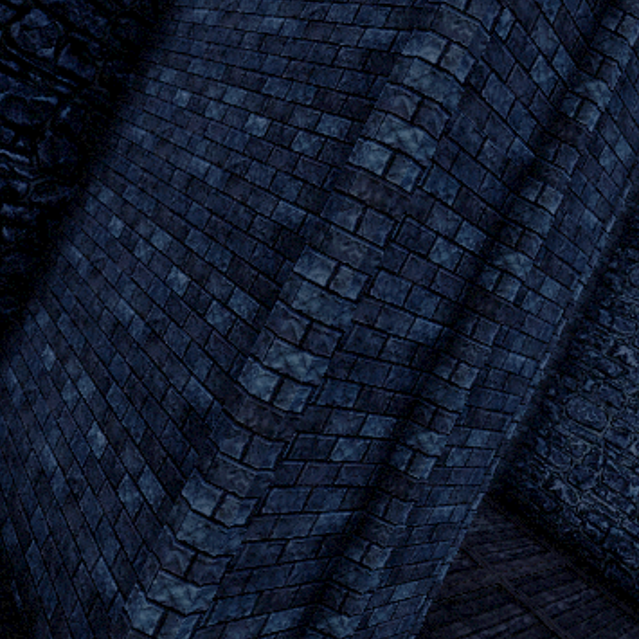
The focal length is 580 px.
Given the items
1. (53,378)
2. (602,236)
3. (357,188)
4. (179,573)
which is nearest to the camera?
(357,188)

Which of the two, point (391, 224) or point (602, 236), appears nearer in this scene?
point (391, 224)

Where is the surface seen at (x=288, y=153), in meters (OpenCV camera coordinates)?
(-0.24, -1.33, 4.46)

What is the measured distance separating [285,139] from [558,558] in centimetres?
1106

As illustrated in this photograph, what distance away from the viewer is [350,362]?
12.4 feet

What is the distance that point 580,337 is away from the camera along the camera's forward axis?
1364cm

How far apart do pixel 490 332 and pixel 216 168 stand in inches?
108

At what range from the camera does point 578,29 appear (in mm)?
3815

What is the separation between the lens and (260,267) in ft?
14.4

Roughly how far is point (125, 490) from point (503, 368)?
323 centimetres

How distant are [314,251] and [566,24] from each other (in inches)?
97.2

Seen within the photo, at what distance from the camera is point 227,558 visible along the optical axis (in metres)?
3.84

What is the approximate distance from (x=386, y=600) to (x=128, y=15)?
6774 millimetres

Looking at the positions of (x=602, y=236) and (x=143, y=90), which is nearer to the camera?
(x=602, y=236)

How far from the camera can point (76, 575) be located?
5047 millimetres

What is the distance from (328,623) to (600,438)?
10.4 metres

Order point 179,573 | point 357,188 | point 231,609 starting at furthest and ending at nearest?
1. point 231,609
2. point 179,573
3. point 357,188

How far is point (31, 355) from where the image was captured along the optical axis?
664 centimetres

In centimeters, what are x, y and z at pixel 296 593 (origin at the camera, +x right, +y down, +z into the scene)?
(-14, 186, 448)

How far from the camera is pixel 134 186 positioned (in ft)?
19.9

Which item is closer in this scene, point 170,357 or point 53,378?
point 170,357

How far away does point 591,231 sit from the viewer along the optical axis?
5.19m

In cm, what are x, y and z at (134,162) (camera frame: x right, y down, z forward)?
(-198, -172, 621)
